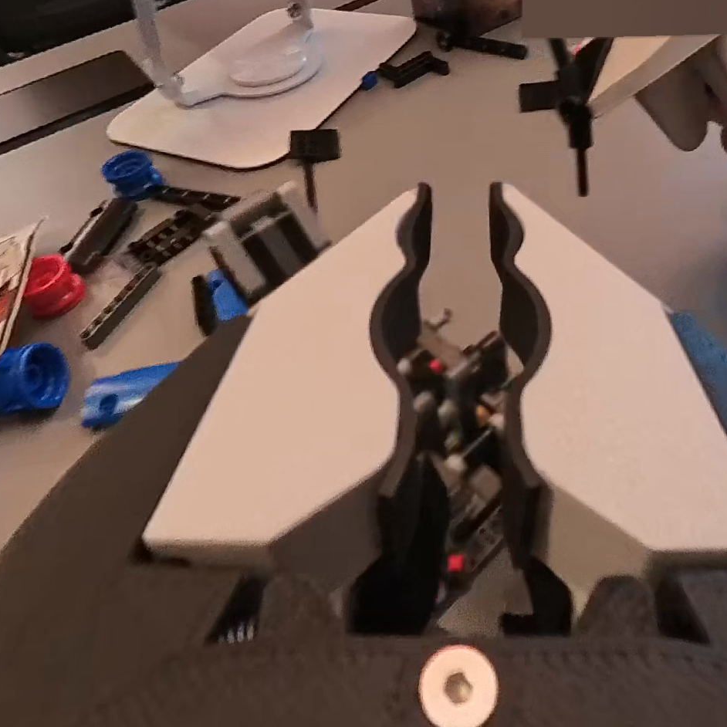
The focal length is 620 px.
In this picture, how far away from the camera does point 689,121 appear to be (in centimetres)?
20.1

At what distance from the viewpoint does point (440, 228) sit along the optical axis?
0.336 meters

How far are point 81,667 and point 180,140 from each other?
17.31 inches

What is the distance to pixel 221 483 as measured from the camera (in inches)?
3.01

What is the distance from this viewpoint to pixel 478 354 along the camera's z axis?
0.207 meters

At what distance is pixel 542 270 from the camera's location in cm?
10.0

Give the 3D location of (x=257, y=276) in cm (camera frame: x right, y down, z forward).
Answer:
(-3.9, -3.7, 25.3)

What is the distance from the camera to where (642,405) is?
76mm

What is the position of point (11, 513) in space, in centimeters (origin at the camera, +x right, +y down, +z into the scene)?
(-13.9, 5.5, 29.7)

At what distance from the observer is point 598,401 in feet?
0.255

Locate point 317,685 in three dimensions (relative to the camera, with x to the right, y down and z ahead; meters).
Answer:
(-0.003, 0.025, 0.056)

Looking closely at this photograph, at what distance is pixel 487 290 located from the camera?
0.302 metres

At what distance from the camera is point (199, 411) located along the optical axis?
0.085 meters
